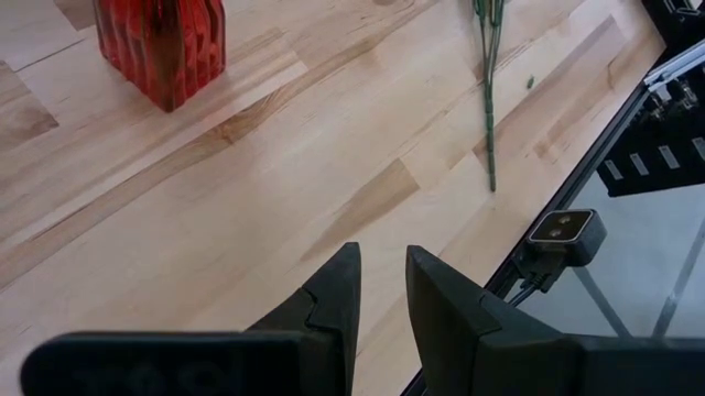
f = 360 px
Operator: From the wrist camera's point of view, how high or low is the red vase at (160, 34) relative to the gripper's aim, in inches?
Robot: Go 2.9 in up.
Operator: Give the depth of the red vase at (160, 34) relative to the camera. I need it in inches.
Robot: Around 6.9 in.
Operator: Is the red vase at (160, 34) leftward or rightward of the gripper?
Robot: It's left for the red vase at (160, 34).
